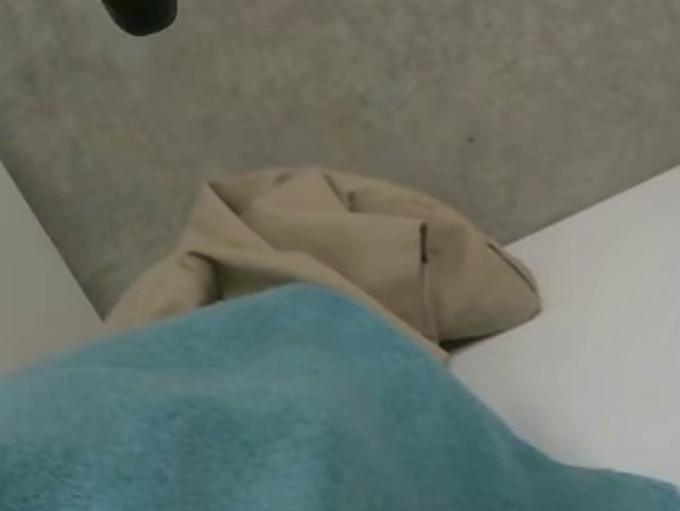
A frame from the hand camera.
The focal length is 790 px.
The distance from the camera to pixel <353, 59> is 65.2 cm.
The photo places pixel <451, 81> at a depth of 65.3 cm.
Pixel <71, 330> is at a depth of 67.0 cm.
